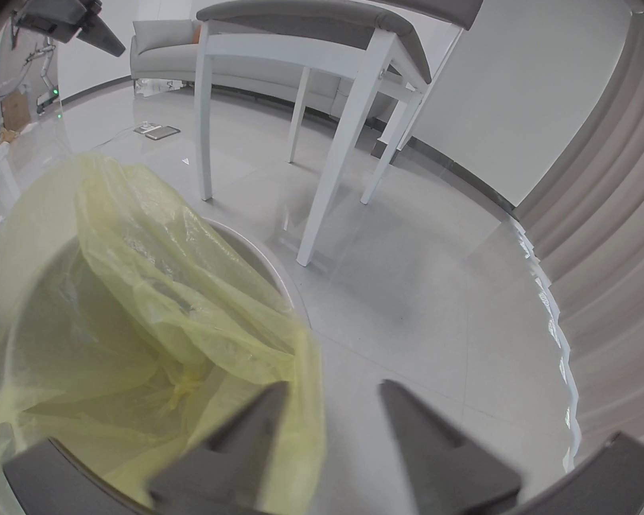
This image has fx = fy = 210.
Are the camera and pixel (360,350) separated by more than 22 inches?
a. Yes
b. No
b.
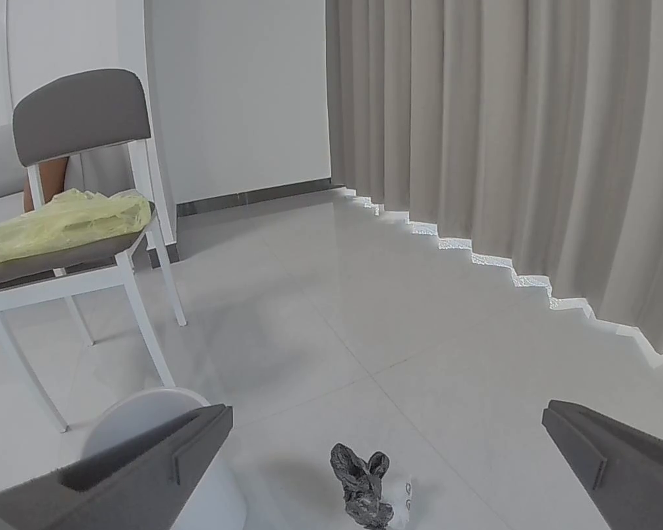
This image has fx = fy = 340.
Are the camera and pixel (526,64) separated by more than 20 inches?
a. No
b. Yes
b.
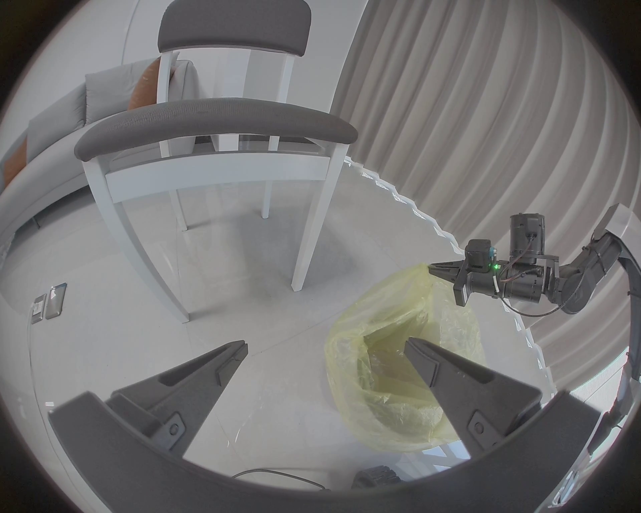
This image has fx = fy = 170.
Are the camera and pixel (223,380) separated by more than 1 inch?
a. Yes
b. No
a.
